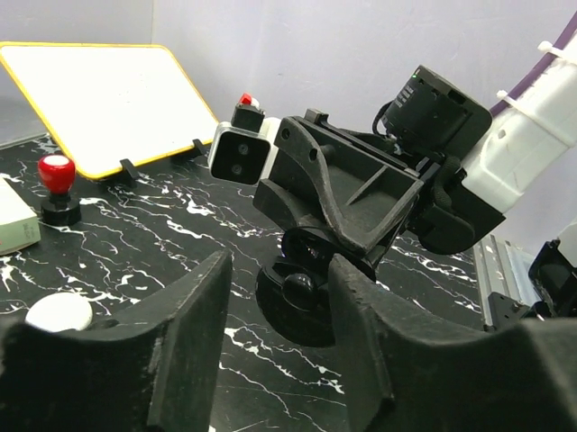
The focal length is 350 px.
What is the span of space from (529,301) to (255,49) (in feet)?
2.048

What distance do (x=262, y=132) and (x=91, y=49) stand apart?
425mm

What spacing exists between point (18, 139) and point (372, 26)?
0.583 metres

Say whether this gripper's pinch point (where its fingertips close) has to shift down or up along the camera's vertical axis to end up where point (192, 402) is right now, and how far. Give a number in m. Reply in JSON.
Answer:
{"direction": "down", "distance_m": 0.029}

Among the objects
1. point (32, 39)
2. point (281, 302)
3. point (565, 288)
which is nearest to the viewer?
point (281, 302)

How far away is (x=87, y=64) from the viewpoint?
20.62 inches

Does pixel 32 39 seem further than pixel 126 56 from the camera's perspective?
No

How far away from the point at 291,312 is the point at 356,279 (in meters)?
0.054

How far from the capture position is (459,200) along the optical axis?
0.290m

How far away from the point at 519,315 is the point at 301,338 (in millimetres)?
452

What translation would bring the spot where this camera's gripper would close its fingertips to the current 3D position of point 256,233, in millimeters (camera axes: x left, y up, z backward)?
(33, -2, -343)

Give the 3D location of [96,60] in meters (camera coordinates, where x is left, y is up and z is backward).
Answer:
(0.285, 0.243, -0.538)

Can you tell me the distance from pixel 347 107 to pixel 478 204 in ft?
1.321

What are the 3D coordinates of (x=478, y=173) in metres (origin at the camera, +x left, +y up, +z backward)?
(-0.156, 0.036, -0.279)

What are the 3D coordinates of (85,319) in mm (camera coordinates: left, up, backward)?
(170, -87, -303)

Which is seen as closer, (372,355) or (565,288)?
(372,355)

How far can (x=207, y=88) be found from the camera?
2.381 ft

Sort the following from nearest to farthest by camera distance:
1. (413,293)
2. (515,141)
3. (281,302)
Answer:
1. (281,302)
2. (515,141)
3. (413,293)

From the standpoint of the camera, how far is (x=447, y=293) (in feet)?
1.607

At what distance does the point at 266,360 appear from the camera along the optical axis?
33.3 centimetres

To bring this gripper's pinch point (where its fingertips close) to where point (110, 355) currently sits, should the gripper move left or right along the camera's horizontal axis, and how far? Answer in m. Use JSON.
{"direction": "left", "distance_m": 0.022}

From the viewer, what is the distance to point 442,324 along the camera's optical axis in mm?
75

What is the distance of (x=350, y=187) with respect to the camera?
0.206m

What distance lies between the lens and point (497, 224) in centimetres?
29.4

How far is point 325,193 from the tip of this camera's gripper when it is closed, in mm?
53

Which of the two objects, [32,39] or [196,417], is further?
[32,39]

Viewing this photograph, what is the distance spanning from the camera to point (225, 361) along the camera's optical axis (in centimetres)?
32.2
